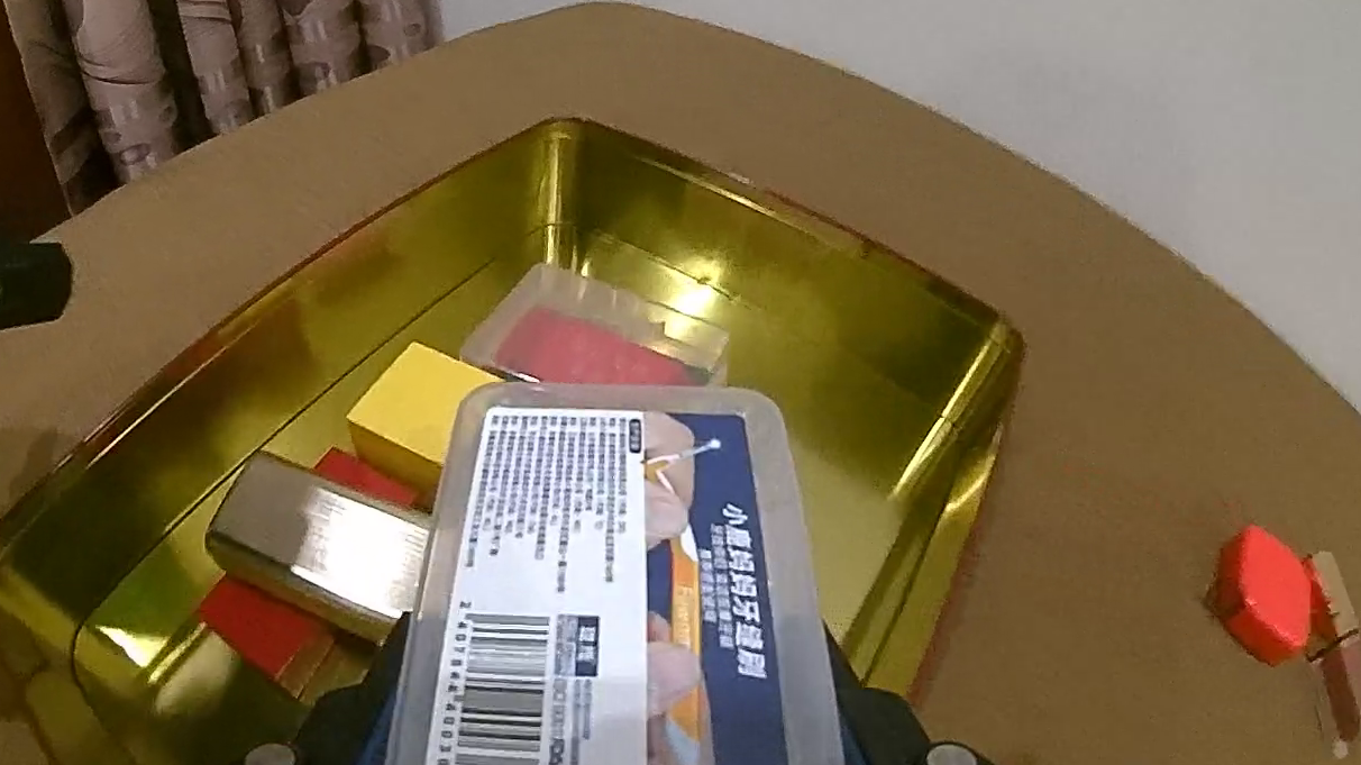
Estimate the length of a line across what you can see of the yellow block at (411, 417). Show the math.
Real size ~ 3.6 cm
Edge pixels: (381, 470), (448, 355)
Size in pixels = sqrt((448 - 381)**2 + (470 - 355)**2) = 133 px
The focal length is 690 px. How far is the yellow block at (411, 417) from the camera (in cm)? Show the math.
Depth = focal length * real size / size in pixels = 690 * 3.6 / 133 = 18.7 cm
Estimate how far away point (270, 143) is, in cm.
33.0
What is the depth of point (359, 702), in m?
0.088
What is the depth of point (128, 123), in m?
0.522
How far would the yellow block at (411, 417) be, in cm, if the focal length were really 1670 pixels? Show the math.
Depth = focal length * real size / size in pixels = 1670 * 3.6 / 133 = 45.2 cm
